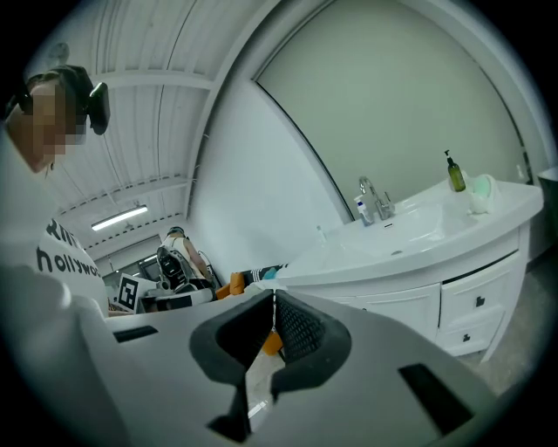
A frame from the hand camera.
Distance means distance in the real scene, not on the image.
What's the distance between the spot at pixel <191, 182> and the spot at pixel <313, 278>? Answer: About 2.784 m.
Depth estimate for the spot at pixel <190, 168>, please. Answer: Looks like 1.935 m.
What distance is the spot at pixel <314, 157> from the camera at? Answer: 0.923 m or so.
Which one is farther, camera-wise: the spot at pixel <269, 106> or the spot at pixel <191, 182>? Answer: The spot at pixel <191, 182> is further.
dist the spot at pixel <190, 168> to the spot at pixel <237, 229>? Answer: 1.442 m
